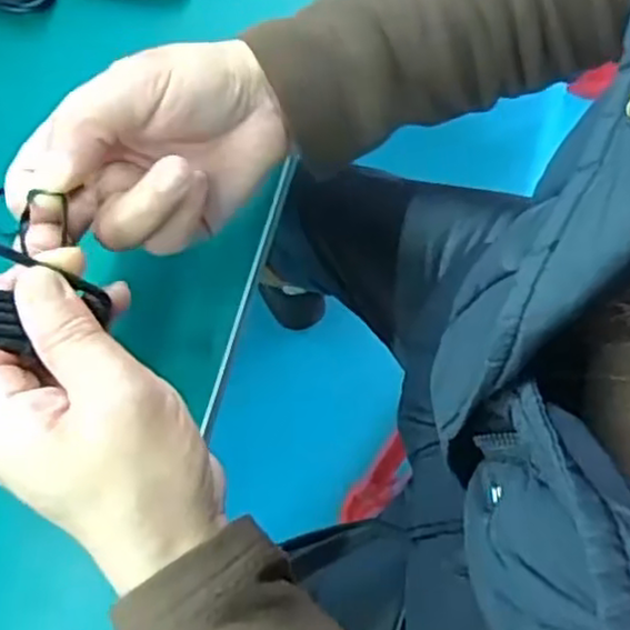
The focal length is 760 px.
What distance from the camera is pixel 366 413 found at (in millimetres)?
1024

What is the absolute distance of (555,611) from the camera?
0.20m

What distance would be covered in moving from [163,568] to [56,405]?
0.202ft

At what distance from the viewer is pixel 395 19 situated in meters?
0.31

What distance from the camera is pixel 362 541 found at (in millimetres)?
574

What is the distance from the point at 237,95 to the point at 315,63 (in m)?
0.04

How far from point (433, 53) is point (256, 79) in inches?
3.10

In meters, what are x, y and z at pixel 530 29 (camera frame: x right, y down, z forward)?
(0.096, -0.127, 0.326)

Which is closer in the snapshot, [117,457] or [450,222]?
[117,457]

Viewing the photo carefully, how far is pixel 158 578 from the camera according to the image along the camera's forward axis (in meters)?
0.25

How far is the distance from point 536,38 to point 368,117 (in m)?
0.09

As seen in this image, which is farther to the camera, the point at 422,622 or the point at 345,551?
the point at 345,551

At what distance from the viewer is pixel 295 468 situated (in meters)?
0.97

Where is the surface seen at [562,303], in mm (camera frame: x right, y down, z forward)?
(64, -3, 195)

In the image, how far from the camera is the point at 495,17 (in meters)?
0.32

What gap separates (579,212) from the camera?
193mm

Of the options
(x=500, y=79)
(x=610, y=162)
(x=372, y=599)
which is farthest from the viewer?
(x=372, y=599)

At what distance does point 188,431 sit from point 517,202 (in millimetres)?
396

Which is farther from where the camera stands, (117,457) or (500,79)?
(500,79)

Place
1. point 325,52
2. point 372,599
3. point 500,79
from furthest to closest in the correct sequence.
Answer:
point 372,599 > point 500,79 > point 325,52

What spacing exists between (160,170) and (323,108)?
0.08 meters

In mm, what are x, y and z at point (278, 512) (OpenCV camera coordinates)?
(-43, 234, 946)

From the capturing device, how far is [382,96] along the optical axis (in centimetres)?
32.2
